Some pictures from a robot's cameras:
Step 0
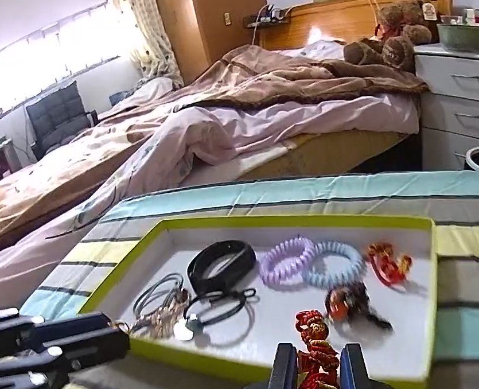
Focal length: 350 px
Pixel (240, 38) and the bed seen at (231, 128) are 171 cm apart.
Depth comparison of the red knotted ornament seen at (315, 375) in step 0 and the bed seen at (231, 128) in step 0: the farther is the bed.
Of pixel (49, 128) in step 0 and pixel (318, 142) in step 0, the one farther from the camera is pixel (49, 128) in step 0.
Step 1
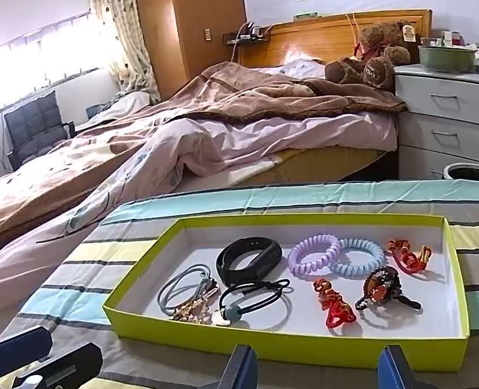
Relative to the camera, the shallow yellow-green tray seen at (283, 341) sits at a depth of 21 cm.
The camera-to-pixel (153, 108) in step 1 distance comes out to 220 cm.
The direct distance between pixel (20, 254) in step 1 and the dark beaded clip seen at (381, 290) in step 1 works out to 70 cm.
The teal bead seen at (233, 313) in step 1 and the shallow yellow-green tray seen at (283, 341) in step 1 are 6 cm apart.
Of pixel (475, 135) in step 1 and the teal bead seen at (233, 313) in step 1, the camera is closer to the teal bead seen at (233, 313) in step 1.
